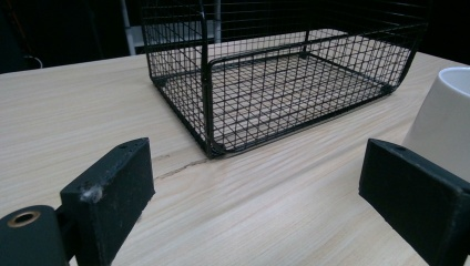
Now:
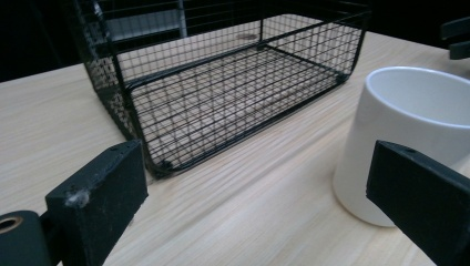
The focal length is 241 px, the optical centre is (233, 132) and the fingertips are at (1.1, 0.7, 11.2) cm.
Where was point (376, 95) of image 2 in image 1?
[454, 88]
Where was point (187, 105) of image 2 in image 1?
[240, 92]
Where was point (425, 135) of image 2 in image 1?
out of view
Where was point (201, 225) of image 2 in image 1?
[254, 203]
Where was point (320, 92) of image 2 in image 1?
[366, 99]
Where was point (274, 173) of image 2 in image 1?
[324, 166]
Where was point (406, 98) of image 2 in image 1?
out of view
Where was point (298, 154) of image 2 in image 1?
[347, 153]
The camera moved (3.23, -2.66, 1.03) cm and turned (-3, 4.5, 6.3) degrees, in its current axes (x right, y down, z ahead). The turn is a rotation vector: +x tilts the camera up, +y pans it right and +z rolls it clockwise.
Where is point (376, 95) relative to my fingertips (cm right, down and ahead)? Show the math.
Same point in image 1: (454, 88)
Lens distortion: small
Without the rotation = (454, 88) rotated by (3, -4.5, -6.3) degrees = (418, 56)
Shift in x = 418 − 376 = 42 px
Pixels from centre = 418 − 233 = 185 px
Depth = (focal length × move right − pixels from centre × move ahead) ÷ shift = (241 × 3.23 − 185 × 1.03) ÷ 42 = (778.43 − 190.55) ÷ 42 = 587.88 ÷ 42 = 14.0 cm
Right of the camera = (x − centre x) × depth ÷ focal length = (376 − 233) × 14.0 ÷ 241 = 8.3 cm
Down from the camera = (y − centre y) × depth ÷ focal length = (95 − 132) × 14.0 ÷ 241 = -2.1 cm
From the fingertips = (right, down, depth) − fingertips = (8.3, -2.1, 14.0) − (1.1, 0.7, 11.2) = (7.2, -2.8, 2.8) cm
Would closing now pinch that exact spot? no
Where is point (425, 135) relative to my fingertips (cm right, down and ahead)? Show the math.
Same point in image 1: out of view, so can't triangulate
Estimated depth ≈ 12.5 cm
Right of the camera = (x − centre x) × depth ÷ focal length = (425 − 233) × 12.5 ÷ 241 = 10.0 cm
Down from the camera = (y − centre y) × depth ÷ focal length = (135 − 132) × 12.5 ÷ 241 = 0.2 cm
From the fingertips = (right, down, depth) − fingertips = (10.0, 0.2, 12.5) − (1.1, 0.7, 11.2) = (8.9, -0.5, 1.3) cm
Would closing now pinch that exact spot? no
